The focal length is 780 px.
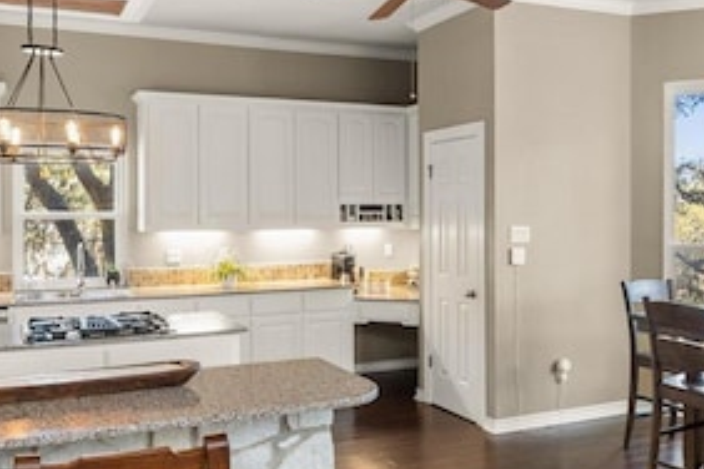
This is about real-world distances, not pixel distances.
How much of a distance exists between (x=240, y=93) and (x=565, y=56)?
8.47 ft

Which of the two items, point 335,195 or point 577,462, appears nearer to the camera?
point 577,462

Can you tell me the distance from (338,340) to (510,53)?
8.13ft

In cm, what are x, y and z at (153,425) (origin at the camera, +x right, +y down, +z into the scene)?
(-43, 42, 168)

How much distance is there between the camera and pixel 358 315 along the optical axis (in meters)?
6.31

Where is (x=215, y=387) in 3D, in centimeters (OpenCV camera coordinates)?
(-35, 40, 200)

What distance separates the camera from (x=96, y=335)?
3842 millimetres

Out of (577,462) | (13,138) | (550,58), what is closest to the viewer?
(13,138)

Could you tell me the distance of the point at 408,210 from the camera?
6678mm

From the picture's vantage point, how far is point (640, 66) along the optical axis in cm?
547

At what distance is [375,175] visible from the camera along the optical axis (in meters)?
6.53

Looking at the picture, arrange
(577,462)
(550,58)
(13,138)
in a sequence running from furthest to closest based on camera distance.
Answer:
(550,58) > (577,462) > (13,138)

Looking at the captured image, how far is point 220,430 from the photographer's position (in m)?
1.90

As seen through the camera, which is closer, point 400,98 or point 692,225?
point 692,225

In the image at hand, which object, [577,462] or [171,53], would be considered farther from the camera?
[171,53]

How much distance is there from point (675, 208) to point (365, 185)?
94.3 inches

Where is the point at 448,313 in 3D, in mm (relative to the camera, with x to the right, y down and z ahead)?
(693, 570, 5627)

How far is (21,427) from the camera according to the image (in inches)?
64.3

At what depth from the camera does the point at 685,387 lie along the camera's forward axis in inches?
153

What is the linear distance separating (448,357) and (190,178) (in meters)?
2.35

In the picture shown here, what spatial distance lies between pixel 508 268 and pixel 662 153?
1.39 meters

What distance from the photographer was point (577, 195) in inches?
211

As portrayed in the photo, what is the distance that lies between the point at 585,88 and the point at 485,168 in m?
0.93
